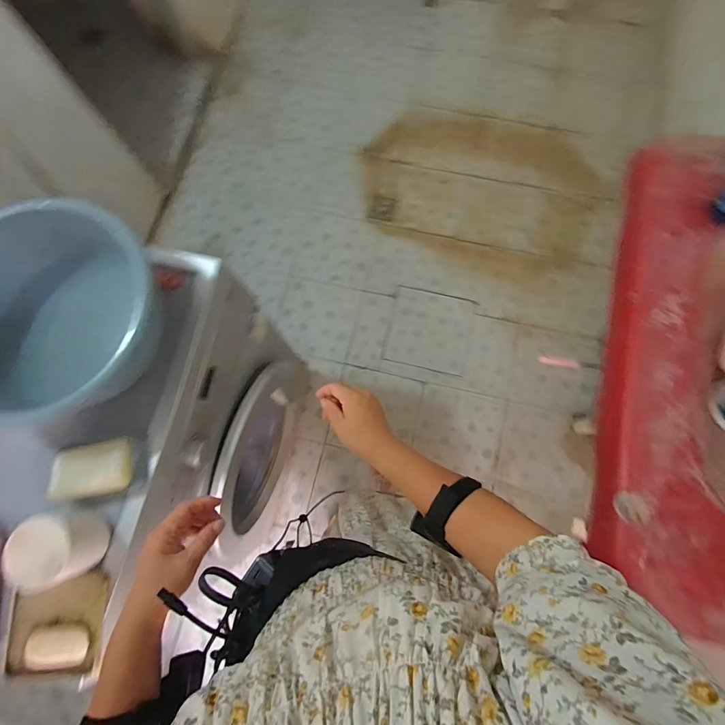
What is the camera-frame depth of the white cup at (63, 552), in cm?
47.2
